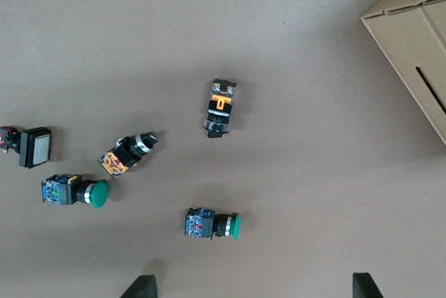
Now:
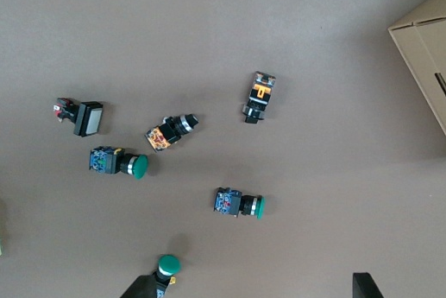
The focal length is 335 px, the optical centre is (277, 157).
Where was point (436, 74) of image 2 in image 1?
[418, 68]
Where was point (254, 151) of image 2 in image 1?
[224, 166]
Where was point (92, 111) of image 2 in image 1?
[37, 140]
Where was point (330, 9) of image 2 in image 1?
[292, 0]
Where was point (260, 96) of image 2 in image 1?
[219, 107]
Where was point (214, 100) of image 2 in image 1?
[172, 115]
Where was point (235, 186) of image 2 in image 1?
[207, 205]
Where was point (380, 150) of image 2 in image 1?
[364, 154]
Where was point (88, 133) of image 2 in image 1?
[36, 163]
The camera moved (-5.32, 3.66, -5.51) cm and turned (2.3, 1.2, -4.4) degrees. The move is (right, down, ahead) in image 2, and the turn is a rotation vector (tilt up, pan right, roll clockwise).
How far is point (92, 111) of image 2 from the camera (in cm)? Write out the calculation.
Same point in image 1: (37, 140)
Lens distortion: small
Without the rotation = (37, 140) rotated by (-2.3, -1.2, 4.4) degrees = (28, 134)
Parallax in x = 28 - 92 = -64 px
Pixels from centre = 28 - 277 = -249 px
Depth = (focal length × move right - pixels from centre × move ahead) / parallax = (335 × (-5.32) - (-249) × (-5.51)) / (-64) = (-1782.2 - 1371.99) / (-64) = -3154.19 / (-64) = 49.3 cm
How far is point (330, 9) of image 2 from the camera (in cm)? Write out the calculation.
Same point in image 1: (292, 0)
Lens distortion: small
Without the rotation = (292, 0) rotated by (-2.3, -1.2, 4.4) degrees = (296, 18)
Parallax in x = 296 - 330 = -34 px
Pixels from centre = 296 - 277 = 19 px
Depth = (focal length × move right - pixels from centre × move ahead) / parallax = (335 × (-5.32) - 19 × (-5.51)) / (-34) = (-1782.2 - (-104.69)) / (-34) = -1677.51 / (-34) = 49.3 cm
